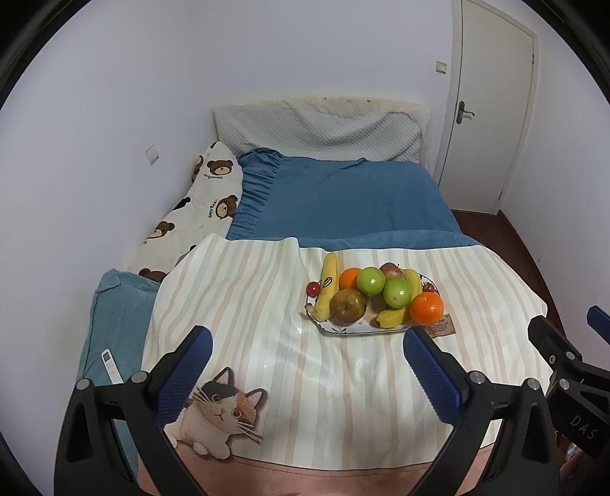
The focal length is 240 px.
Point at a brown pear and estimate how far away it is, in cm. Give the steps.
Position in the image: (348, 305)
Endpoints: (346, 326), (349, 288)
Apparent span = √((349 - 346)² + (326 - 288)²) = 38 px
Real span ≈ 6.4 cm
Depth = focal length × real span / apparent span = 240 × 6.4 / 38 = 40.4 cm
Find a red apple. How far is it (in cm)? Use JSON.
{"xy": [391, 270], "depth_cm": 41.6}
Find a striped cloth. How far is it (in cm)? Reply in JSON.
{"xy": [267, 324], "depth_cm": 38.5}
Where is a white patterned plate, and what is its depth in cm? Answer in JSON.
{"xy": [343, 329], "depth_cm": 38.4}
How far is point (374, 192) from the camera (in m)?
1.177
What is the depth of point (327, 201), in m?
1.143
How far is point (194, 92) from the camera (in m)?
1.016
